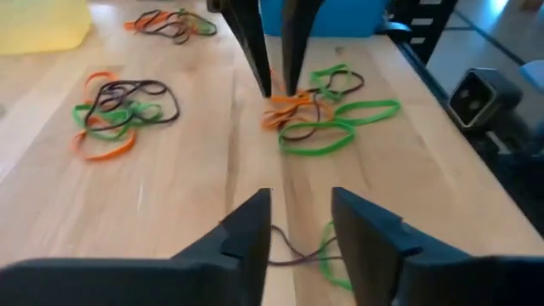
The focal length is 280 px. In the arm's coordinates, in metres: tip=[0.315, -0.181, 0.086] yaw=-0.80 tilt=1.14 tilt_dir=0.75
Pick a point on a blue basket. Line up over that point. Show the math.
Blue basket: pixel (348, 18)
Spot straight below the gripper: (282, 288)
Gap right in the image ≈ 0.097 m
Gap up in the image ≈ 0.352 m
Image right, in the arm's axes = (cos(yaw), sin(yaw)) = (cos(-0.80), sin(-0.80)) = (0.697, -0.717)
Image up, in the arm's axes = (-sin(yaw), cos(yaw)) = (0.717, 0.697)
Move = gap right × image right + gap up × image up = 0.097 × (0.697, -0.717) + 0.352 × (0.717, 0.697) = (0.320, 0.176) m
New position = tip + move = (0.315, -0.181) + (0.320, 0.176) = (0.635, -0.005) m
Length of the move = √(0.320² + 0.176²) = 0.365 m
Lined up already (within 0.02 m)? 0.365 ≥ 0.02, so no
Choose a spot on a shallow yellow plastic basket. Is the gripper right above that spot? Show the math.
Shallow yellow plastic basket: pixel (44, 25)
Spot straight below the gripper: (282, 288)
Gap right in the image ≈ -0.306 m
Gap up in the image ≈ 0.302 m
Image right, in the arm's axes = (cos(yaw), sin(yaw)) = (cos(-0.80), sin(-0.80)) = (0.697, -0.717)
Image up, in the arm's axes = (-sin(yaw), cos(yaw)) = (0.717, 0.697)
Move = gap right × image right + gap up × image up = -0.306 × (0.697, -0.717) + 0.302 × (0.717, 0.697) = (0.003, 0.430) m
New position = tip + move = (0.315, -0.181) + (0.003, 0.430) = (0.318, 0.249) m
Length of the move = √(0.003² + 0.430²) = 0.430 m
Lined up (within 0.02 m)? 0.430 ≥ 0.02, so no
